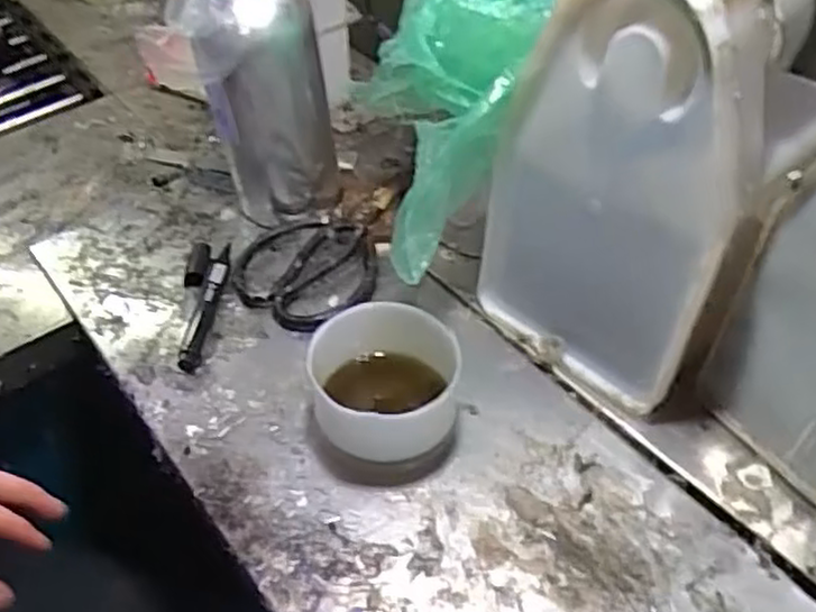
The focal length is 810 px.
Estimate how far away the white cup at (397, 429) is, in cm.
50.6
